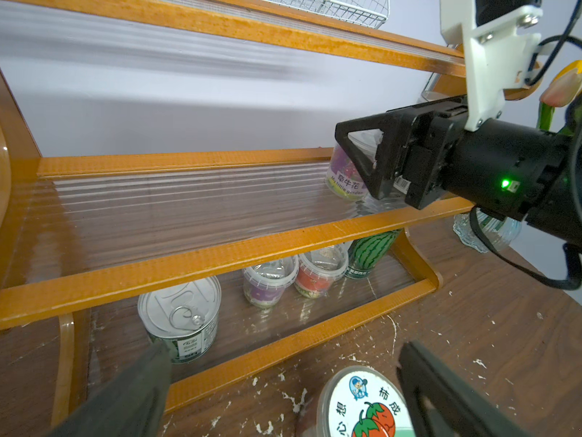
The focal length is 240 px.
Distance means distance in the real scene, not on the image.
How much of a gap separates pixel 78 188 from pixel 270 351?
0.241 metres

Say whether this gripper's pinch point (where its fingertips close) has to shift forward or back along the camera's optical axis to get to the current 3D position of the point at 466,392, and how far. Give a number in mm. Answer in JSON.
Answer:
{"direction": "back", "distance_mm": 27}

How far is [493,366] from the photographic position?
36.5cm

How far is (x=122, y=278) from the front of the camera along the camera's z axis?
154mm

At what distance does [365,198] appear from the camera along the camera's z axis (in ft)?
0.948

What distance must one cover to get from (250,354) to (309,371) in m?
0.079

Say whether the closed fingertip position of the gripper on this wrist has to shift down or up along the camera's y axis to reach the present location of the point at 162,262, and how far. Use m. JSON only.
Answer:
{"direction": "up", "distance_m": 0.021}

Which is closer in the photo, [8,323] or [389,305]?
[8,323]

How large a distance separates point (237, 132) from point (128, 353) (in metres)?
0.422

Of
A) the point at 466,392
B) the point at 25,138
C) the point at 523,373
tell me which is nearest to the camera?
the point at 466,392

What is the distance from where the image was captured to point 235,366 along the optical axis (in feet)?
0.850

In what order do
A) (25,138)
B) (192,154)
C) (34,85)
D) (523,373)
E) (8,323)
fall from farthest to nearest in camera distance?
(523,373)
(34,85)
(192,154)
(25,138)
(8,323)

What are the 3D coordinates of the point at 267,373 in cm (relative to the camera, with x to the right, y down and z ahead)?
(-2.8, 16.7, 28.4)

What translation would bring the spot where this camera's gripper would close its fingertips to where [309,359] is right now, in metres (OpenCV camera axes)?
(0.025, 0.113, 0.211)

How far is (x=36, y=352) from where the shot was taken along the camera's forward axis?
0.782ft

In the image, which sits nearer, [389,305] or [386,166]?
[386,166]

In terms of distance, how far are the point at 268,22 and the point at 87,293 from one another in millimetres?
179

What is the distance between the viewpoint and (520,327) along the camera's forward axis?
0.428 m

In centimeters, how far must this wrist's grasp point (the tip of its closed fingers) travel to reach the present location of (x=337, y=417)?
14.8

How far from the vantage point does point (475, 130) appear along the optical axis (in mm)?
175

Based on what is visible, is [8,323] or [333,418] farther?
[333,418]

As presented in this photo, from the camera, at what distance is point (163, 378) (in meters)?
0.095

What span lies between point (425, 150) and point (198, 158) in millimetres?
215

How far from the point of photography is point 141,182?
0.225 meters

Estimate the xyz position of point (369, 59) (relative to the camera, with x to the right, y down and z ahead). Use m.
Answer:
(0.053, -0.101, 0.167)

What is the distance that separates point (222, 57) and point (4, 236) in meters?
0.403

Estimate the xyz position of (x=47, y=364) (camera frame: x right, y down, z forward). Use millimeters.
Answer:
(-241, 135, 235)
